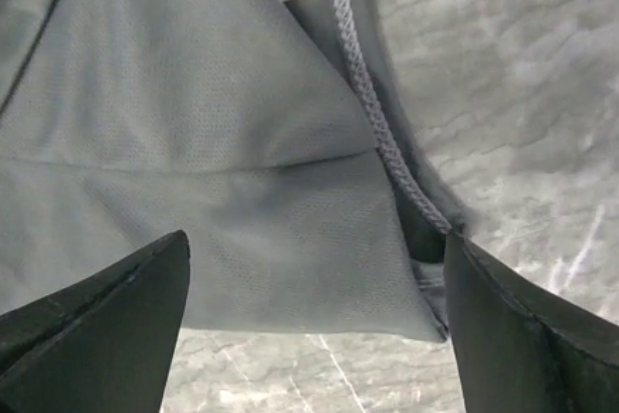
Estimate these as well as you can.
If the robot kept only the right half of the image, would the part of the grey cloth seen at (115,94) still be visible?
no
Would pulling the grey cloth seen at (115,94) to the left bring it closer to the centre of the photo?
no
